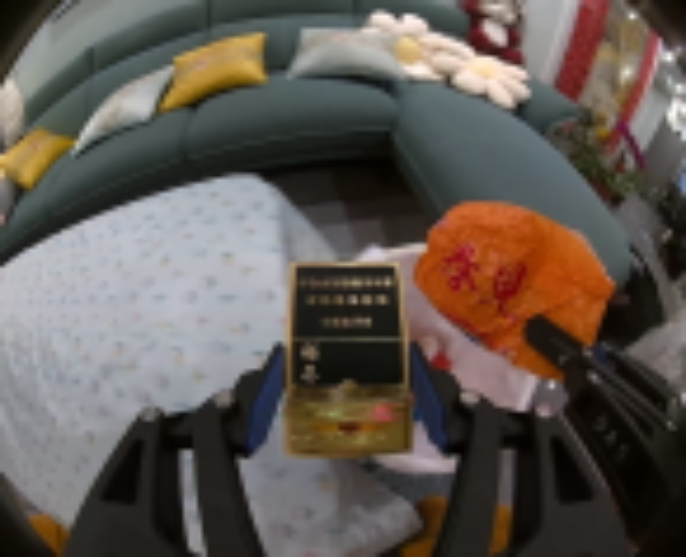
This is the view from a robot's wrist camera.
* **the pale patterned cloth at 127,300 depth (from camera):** 26.7 cm.
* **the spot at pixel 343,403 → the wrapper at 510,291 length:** 11.5 cm.
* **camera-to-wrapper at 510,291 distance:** 13.6 cm.
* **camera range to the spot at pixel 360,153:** 87.3 cm.
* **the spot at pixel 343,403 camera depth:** 10.5 cm.
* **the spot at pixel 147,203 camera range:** 36.3 cm.
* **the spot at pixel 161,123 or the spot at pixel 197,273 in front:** The spot at pixel 197,273.
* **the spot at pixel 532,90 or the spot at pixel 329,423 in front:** The spot at pixel 329,423.
